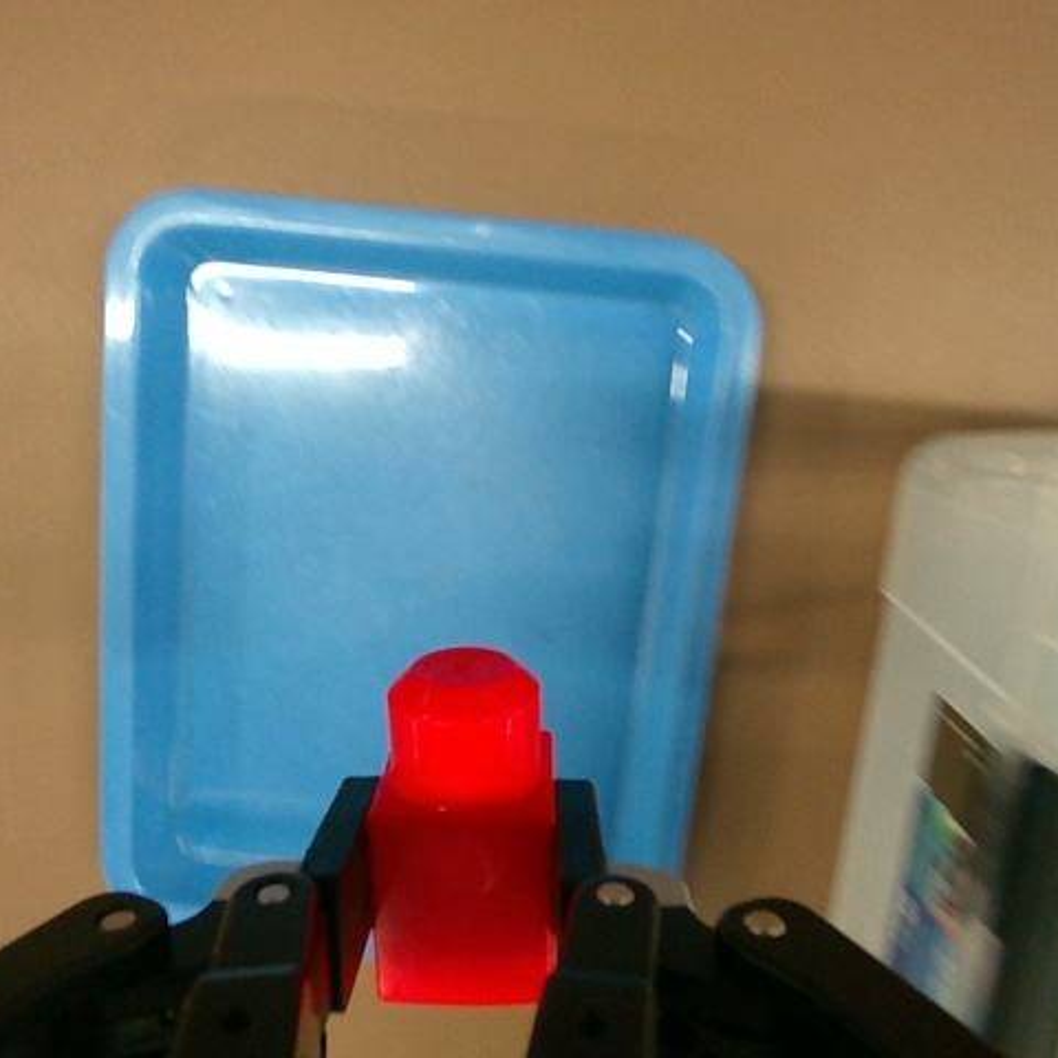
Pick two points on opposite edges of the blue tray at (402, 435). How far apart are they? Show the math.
Actual size ≈ 26.7 cm
Opposite edges: (103, 550), (722, 568)
Apparent size = √((722 − 103)² + (568 − 550)²) = 619 px
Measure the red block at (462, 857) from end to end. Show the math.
Actual size ≈ 6.0 cm
Opposite edges: (458, 648), (465, 1003)
Apparent size = √((465 − 458)² + (1003 − 648)²) = 355 px
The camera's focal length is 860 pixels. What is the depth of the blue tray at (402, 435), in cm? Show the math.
Depth = focal length × actual size / apparent size = 860 × 26.7 / 619 = 37.1 cm
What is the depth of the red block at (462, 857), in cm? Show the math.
Depth = focal length × actual size / apparent size = 860 × 6.0 / 355 = 14.5 cm
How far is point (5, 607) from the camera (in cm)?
39.7
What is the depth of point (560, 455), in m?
0.38
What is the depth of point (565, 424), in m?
0.38
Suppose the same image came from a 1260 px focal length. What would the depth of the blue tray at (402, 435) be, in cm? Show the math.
Depth = focal length × actual size / apparent size = 1260 × 26.7 / 619 = 54.3 cm
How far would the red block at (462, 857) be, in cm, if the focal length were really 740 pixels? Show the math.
Depth = focal length × actual size / apparent size = 740 × 6.0 / 355 = 12.5 cm
